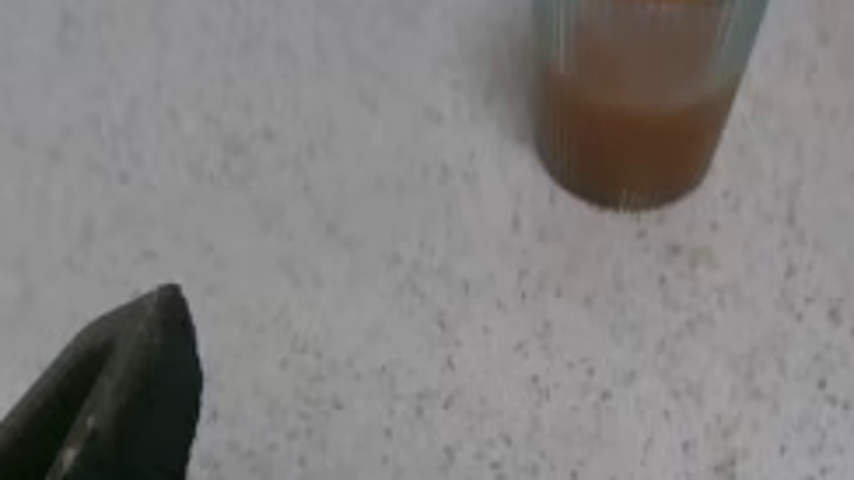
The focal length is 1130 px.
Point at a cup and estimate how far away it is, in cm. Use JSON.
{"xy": [652, 8], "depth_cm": 34.8}
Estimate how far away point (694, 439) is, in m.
0.386
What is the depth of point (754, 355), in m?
0.404
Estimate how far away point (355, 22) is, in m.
0.489
